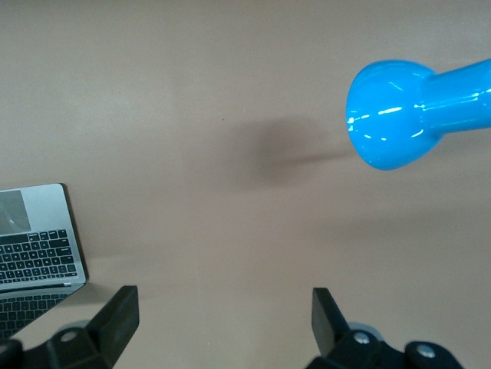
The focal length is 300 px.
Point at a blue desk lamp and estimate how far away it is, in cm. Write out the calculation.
Position in the image: (403, 105)
Edges: (418, 63), (419, 157)
Span in pixels = sqrt((419 - 418)^2 + (157 - 63)^2) = 94 px
Physical span ≈ 8.9 cm
Distance = focal length * physical span / span in pixels = 300 * 8.9 / 94 = 28.4 cm
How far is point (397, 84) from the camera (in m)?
0.280
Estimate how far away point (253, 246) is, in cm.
58.4
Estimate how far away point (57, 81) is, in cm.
54.1
